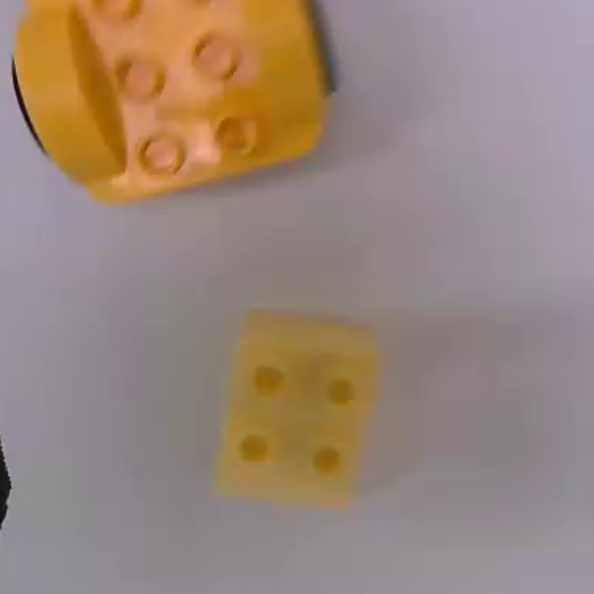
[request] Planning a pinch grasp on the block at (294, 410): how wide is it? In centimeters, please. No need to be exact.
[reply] 3
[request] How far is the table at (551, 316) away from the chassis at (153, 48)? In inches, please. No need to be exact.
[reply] 5
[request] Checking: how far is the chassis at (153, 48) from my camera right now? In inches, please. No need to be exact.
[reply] 5
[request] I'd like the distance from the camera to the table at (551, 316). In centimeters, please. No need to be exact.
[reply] 16
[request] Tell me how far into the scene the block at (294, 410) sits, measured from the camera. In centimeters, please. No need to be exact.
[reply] 14
